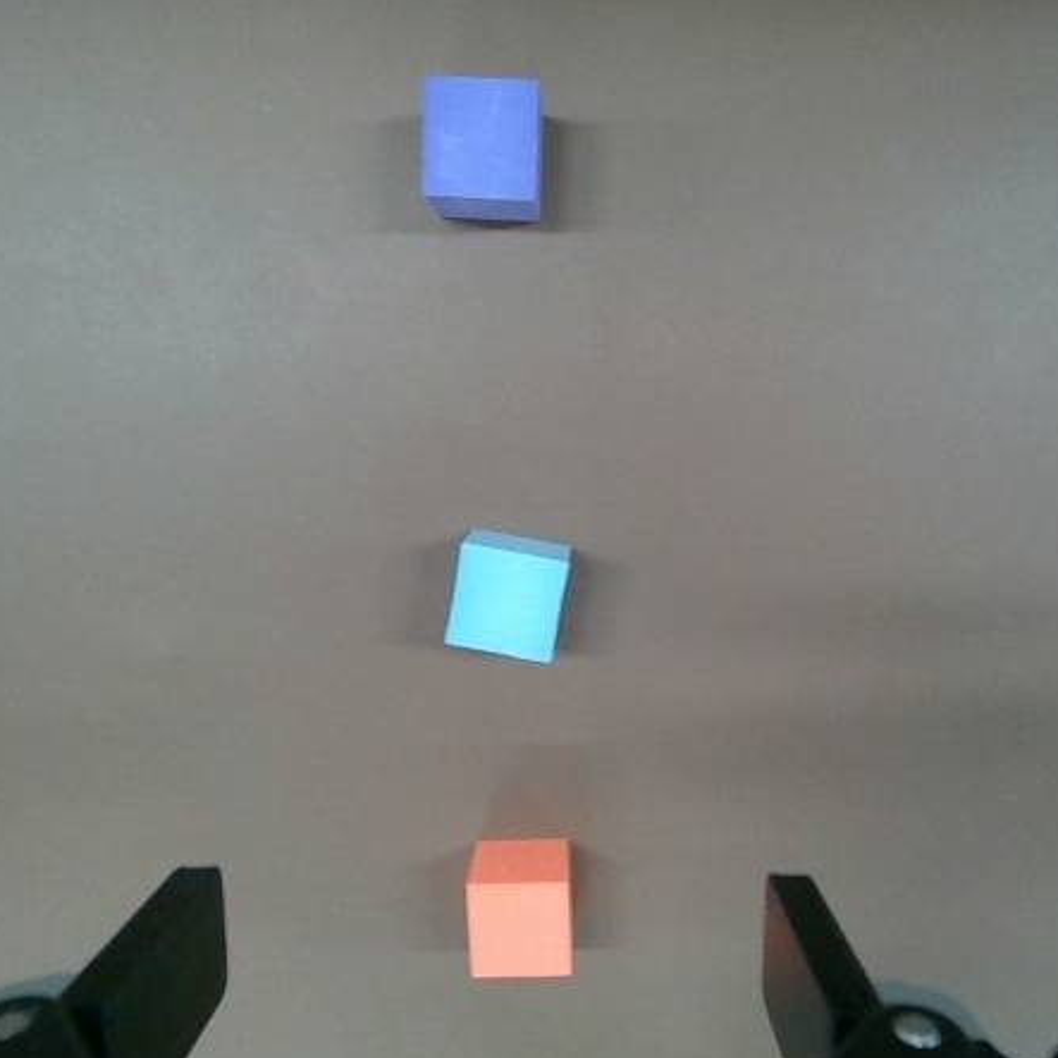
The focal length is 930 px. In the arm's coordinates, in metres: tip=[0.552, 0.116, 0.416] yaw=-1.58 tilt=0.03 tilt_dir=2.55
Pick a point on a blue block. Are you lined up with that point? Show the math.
Blue block: at (481, 125)
Spot straight below the gripper: (552, 568)
Error right in the picture: about -0.033 m
Error up in the picture: about 0.237 m
Picture right, in the arm's axes = (cos(yaw), sin(yaw)) = (cos(-1.58), sin(-1.58)) = (-0.009, -1.000)
Picture up, in the arm's axes = (-sin(yaw), cos(yaw)) = (1.000, -0.009)
Move = error right * picture right + error up * picture up = -0.033 * (-0.009, -1.000) + 0.237 * (1.000, -0.009) = (0.237, 0.031) m
Goal = tip + move = (0.552, 0.116) + (0.237, 0.031) = (0.789, 0.147) m
Length of the move = sqrt(0.237^2 + 0.031^2) = 0.239 m
Lined up (within 0.02 m)? 0.239 >= 0.02, so no
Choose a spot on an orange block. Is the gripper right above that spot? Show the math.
Orange block: at (519, 877)
Spot straight below the gripper: (552, 568)
Error right in the picture: about -0.023 m
Error up in the picture: about -0.192 m
Picture right, in the arm's axes = (cos(yaw), sin(yaw)) = (cos(-1.58), sin(-1.58)) = (-0.009, -1.000)
Picture up, in the arm's axes = (-sin(yaw), cos(yaw)) = (1.000, -0.009)
Move = error right * picture right + error up * picture up = -0.023 * (-0.009, -1.000) + (-0.192) * (1.000, -0.009) = (-0.192, 0.025) m
Goal = tip + move = (0.552, 0.116) + (-0.192, 0.025) = (0.360, 0.141) m
Length of the move = sqrt((-0.192)^2 + 0.025^2) = 0.194 m
Lined up (within 0.02 m)? 0.194 >= 0.02, so no
